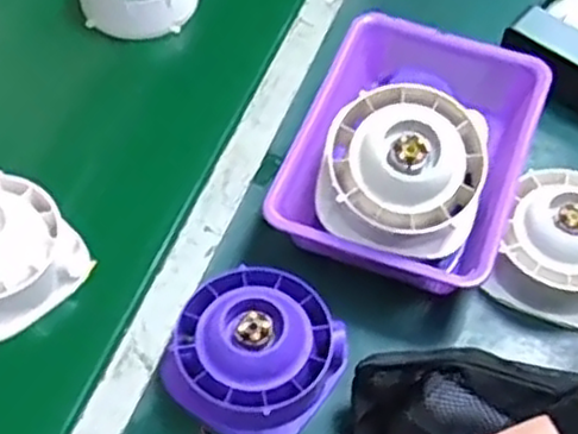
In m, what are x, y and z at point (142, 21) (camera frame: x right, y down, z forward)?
(-0.151, -0.199, 0.888)

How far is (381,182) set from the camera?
26.32 inches

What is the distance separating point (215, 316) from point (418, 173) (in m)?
0.20

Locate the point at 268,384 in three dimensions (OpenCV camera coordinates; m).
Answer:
(-0.016, 0.133, 0.643)

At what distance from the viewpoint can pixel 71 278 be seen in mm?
741

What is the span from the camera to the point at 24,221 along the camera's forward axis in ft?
2.40

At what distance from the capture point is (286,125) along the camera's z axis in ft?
2.76

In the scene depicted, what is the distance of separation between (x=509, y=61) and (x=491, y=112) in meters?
0.05

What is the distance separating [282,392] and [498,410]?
6.62 inches

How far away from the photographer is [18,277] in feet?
2.30

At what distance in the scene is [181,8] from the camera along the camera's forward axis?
3.014 feet

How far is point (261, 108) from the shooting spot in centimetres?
85.8

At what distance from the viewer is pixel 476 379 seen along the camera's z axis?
2.034 ft

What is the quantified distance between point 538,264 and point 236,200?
11.26 inches

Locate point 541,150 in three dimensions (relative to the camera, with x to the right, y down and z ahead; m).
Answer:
(0.253, -0.065, 0.834)

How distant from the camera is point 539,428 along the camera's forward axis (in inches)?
16.33
